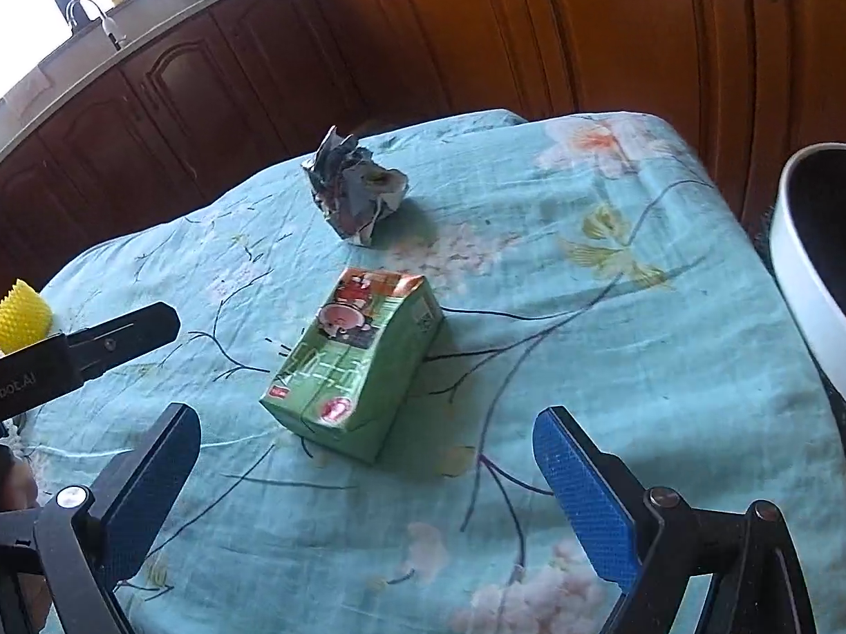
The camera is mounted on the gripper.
Question: In a depth image where larger numbers mean farther from the camera, which would have the smaller value, the crumpled wrapper or the yellow cup?
Answer: the crumpled wrapper

Question: To put a marker next to the yellow cup on the side farthest from the crumpled wrapper, should it go on the right or left of the yellow cup in the photo?
Answer: left

Question: Assuming they are the same real size, which would fill more of this camera's frame, the crumpled wrapper or the yellow cup?
Answer: the crumpled wrapper

Question: Suppose the robot is aiming for the crumpled wrapper but is positioned above the yellow cup by mistake. To fix this, should it move left or right?
Answer: right

Question: Does a band rising from the image's bottom edge touch the yellow cup before it touches the crumpled wrapper?
Answer: yes

